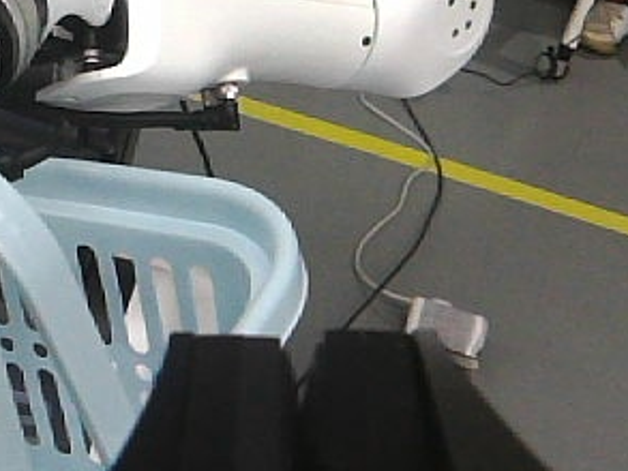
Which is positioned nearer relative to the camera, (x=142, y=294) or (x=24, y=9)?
(x=24, y=9)

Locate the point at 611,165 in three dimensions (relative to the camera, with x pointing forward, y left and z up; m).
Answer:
(2.173, -0.609, 0.144)

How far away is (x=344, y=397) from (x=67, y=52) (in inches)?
14.07

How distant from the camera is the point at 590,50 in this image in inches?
100.03

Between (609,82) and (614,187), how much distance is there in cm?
44.1

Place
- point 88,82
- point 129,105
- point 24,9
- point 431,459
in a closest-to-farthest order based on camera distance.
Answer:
point 431,459, point 24,9, point 88,82, point 129,105

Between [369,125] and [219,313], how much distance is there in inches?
63.37

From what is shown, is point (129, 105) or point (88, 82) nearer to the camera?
point (88, 82)

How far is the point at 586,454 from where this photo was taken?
1569mm

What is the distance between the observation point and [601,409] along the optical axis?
164.1 centimetres

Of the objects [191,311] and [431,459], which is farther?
[191,311]

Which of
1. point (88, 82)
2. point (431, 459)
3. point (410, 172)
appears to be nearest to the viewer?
point (431, 459)

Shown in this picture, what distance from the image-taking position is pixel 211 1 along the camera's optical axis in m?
0.474

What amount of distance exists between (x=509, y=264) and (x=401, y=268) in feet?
0.689

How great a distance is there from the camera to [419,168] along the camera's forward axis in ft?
6.475

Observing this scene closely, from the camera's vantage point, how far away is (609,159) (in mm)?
2192

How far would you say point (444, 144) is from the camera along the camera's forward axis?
81.17 inches

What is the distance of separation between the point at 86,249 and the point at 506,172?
1.616 m

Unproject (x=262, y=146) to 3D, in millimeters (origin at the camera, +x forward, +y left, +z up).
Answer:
(1897, 93, 160)

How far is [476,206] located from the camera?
1934 millimetres

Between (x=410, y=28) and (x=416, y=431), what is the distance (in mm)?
480

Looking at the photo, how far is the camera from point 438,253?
1806 millimetres

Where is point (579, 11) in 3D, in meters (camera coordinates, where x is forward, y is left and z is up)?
(2.245, -0.571, 0.481)
